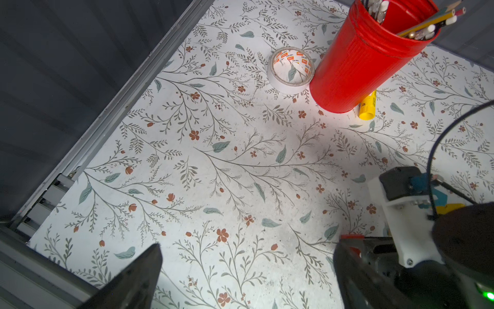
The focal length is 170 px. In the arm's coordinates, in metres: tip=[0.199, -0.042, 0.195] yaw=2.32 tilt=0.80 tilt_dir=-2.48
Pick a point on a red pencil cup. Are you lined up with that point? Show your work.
Red pencil cup: at (368, 53)
Spot straight below the gripper: (235, 231)
Offset right in the picture: about 0.170 m
Offset up in the picture: about 0.212 m
Picture right, in the arm's axes = (cos(yaw), sin(yaw)) = (cos(2.32), sin(2.32)) = (-0.681, 0.732)
Picture up, in the arm's axes = (-sin(yaw), cos(yaw)) = (-0.732, -0.681)
Move = offset right * picture right + offset up * picture up = 0.170 * (-0.681, 0.732) + 0.212 * (-0.732, -0.681) = (-0.271, -0.020) m
Goal = tip + move = (0.199, -0.042) + (-0.271, -0.020) = (-0.072, -0.062) m
Length of the move = sqrt((-0.271)^2 + (-0.020)^2) = 0.272 m
Lined up (within 0.02 m)? 0.272 >= 0.02, so no
